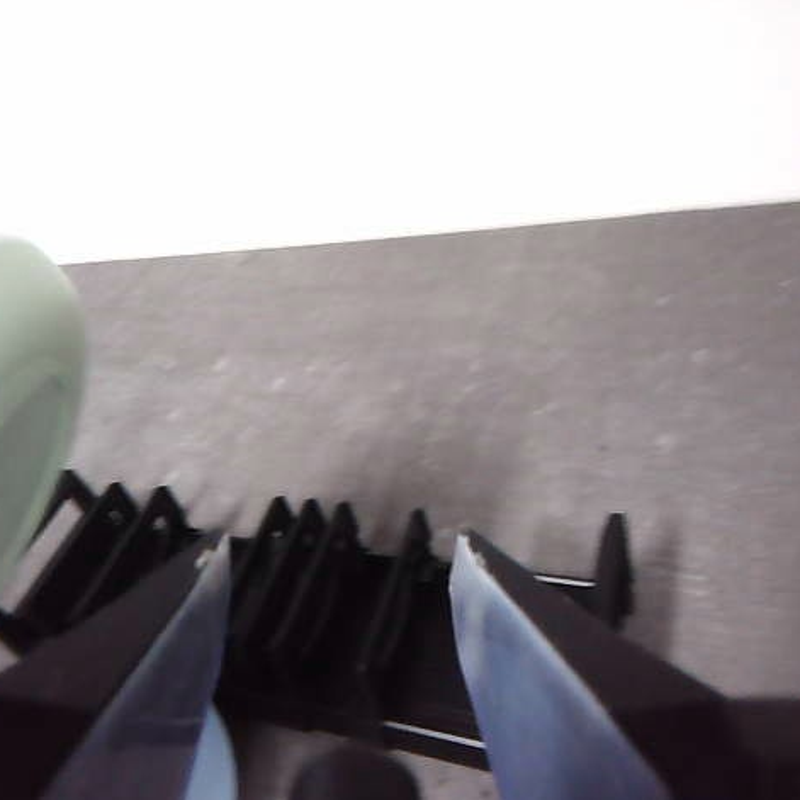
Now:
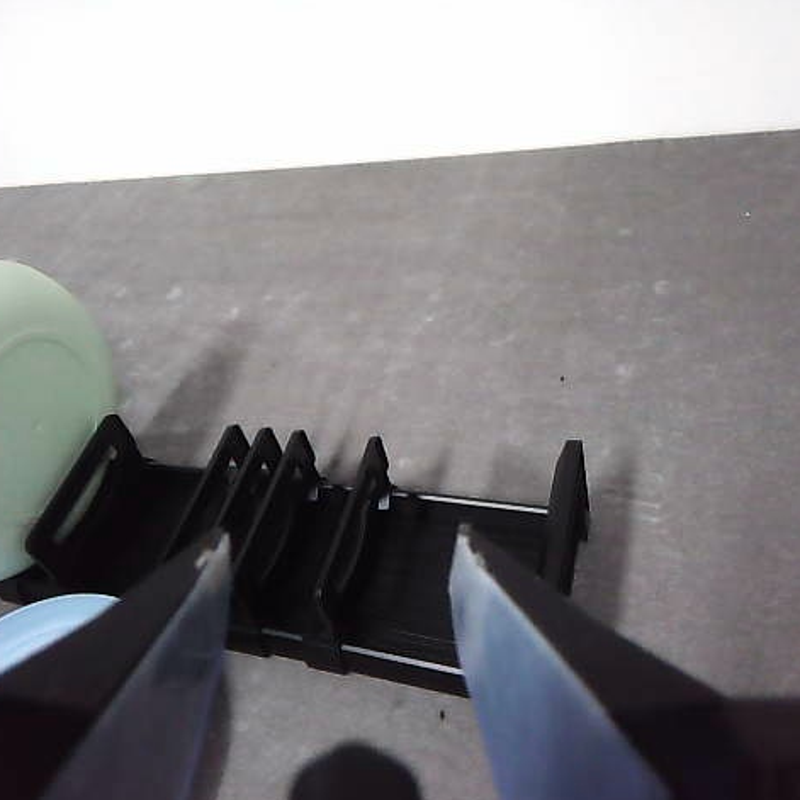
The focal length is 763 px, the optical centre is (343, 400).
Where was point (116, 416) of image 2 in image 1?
[165, 487]
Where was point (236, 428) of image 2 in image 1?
[281, 499]
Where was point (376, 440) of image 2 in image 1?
[418, 511]
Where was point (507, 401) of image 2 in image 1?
[547, 471]
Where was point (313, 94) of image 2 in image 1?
[354, 174]
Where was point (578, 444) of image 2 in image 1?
[619, 515]
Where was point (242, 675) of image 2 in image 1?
[283, 750]
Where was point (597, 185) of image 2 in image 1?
[633, 256]
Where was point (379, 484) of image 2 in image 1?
[422, 555]
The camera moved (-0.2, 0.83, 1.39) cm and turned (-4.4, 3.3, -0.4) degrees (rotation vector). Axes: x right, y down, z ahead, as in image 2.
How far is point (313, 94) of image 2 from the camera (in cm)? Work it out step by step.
In image 1: (354, 174)
Lens distortion: small
Without the rotation = (354, 174) rotated by (4.4, -3.3, 0.4) degrees = (312, 108)
Disparity in y = 108 − 94 = 14 px
Pixels from centre = 108 − 400 = -292 px
Depth = (focal length × move down − pixels from centre × move ahead) / disparity = (763 × 0.83 − (-292) × 1.39) / 14 = (633.29 − (-405.88)) / 14 = 1039.17 / 14 = 74.2 cm
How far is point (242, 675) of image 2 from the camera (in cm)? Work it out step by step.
In image 1: (283, 750)
Lens distortion: small
Without the rotation = (283, 750) rotated by (4.4, -3.3, 0.4) degrees = (239, 683)
Disparity in y = 683 − 675 = 8 px, too small to triangulate
Depth ≈ 44.2 cm
